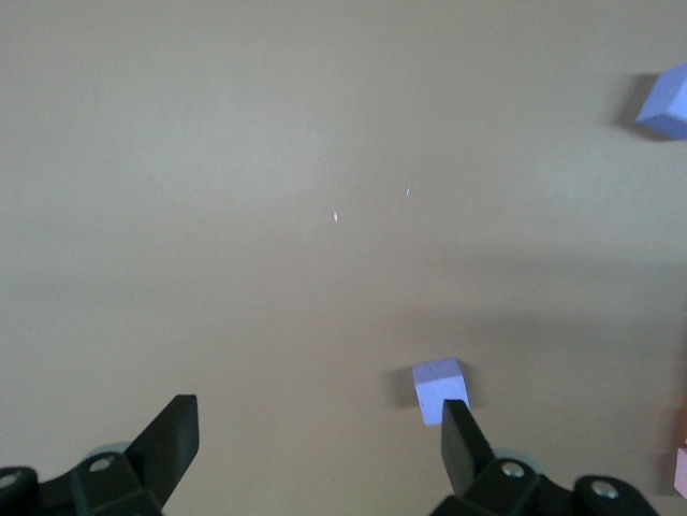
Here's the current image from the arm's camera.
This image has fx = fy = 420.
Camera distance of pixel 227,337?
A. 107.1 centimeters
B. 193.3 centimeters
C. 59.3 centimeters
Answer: C
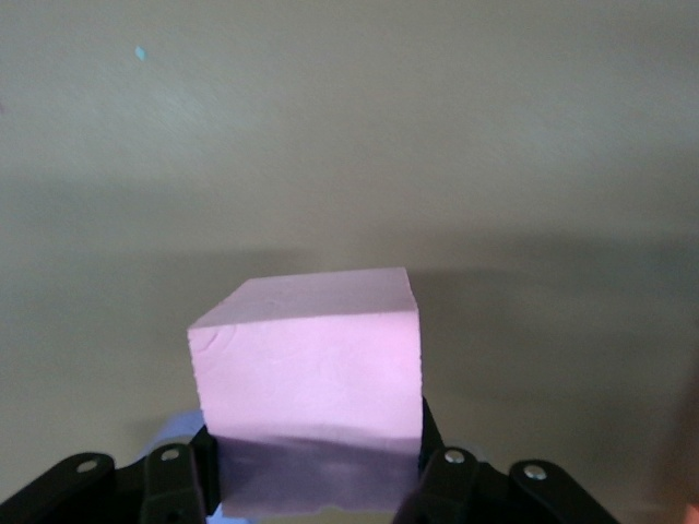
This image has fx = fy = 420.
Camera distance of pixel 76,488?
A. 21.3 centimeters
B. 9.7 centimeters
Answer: B
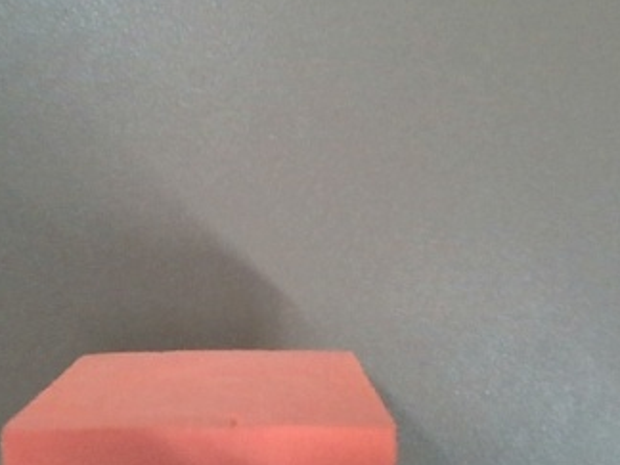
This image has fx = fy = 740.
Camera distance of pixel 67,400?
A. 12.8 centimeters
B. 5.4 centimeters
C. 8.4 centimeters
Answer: A
